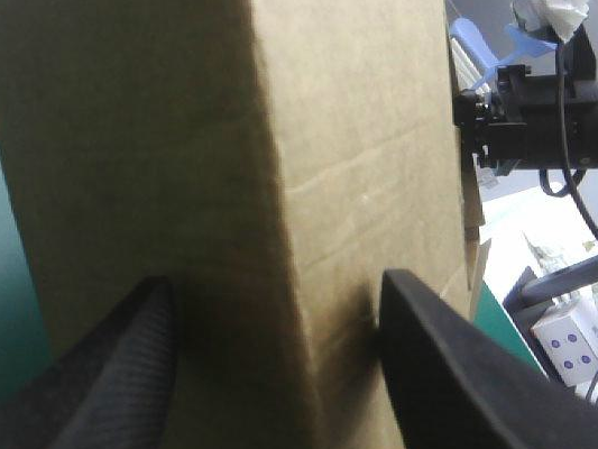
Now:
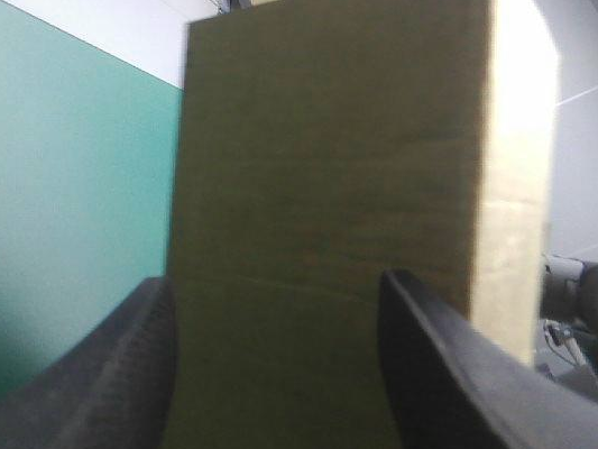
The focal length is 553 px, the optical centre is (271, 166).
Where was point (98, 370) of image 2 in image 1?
on the gripper
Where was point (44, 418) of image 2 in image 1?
on the gripper
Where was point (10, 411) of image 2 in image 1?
on the gripper
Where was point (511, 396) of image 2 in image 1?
on the gripper
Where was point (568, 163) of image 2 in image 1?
out of view
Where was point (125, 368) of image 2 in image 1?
on the gripper
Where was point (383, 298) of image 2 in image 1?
on the gripper
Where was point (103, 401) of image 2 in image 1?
on the gripper
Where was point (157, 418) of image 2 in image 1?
on the gripper
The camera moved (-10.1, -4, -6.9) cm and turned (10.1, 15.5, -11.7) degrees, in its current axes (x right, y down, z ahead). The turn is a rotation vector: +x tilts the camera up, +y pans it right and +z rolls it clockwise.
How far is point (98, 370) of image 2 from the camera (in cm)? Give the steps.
In image 1: it moves with the camera, so can't triangulate
Depth by eye ≈ 8.1 cm
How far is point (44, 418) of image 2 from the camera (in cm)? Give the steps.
In image 1: it moves with the camera, so can't triangulate
Depth by eye ≈ 6.9 cm
